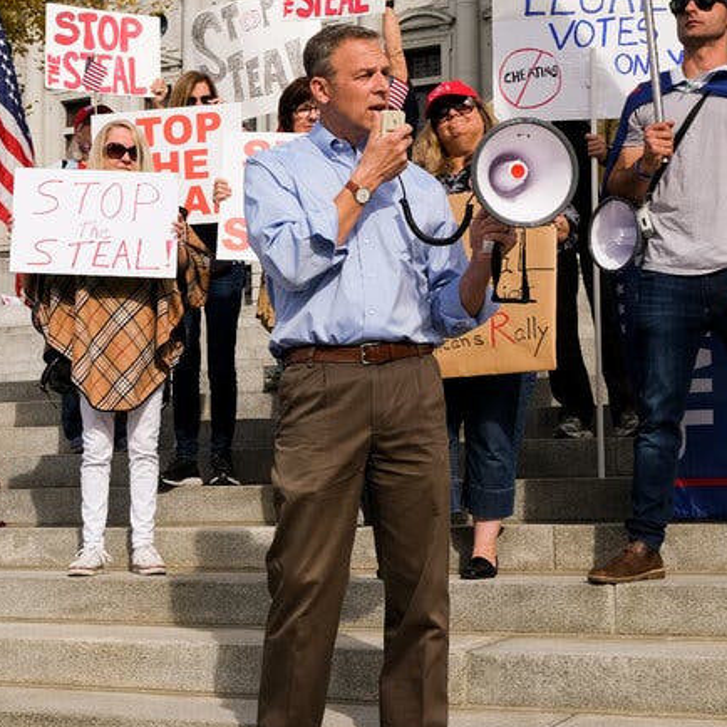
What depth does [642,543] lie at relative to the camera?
486 centimetres

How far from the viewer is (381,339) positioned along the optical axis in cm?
380

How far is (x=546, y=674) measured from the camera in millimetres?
4382

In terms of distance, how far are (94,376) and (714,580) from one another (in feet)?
8.84

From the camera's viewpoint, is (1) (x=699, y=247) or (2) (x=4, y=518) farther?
(2) (x=4, y=518)

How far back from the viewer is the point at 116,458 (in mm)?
7584

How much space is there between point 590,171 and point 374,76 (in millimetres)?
4244

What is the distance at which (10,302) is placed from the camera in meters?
23.2

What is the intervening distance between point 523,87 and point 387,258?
3597 mm

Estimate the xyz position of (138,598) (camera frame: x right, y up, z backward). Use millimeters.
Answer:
(-880, -920, -5569)

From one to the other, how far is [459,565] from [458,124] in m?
1.76

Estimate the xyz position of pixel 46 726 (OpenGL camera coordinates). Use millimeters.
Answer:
(-1015, -1160, -4563)

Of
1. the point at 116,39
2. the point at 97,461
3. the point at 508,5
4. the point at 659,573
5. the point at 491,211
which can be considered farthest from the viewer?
the point at 116,39

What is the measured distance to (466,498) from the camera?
594 cm

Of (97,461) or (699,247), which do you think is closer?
(699,247)

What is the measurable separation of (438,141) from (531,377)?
1050mm

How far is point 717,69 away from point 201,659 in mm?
2739

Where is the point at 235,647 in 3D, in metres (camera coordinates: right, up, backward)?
(-0.43, -0.96, -4.81)

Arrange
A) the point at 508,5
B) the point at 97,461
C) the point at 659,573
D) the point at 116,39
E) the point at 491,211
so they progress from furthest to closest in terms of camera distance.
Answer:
the point at 116,39 → the point at 508,5 → the point at 97,461 → the point at 659,573 → the point at 491,211

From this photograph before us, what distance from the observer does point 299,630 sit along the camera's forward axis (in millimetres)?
3734

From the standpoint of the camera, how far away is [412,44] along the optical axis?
38.3m

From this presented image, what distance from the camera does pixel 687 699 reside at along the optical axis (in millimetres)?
4181

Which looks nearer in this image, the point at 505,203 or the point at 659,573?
the point at 505,203
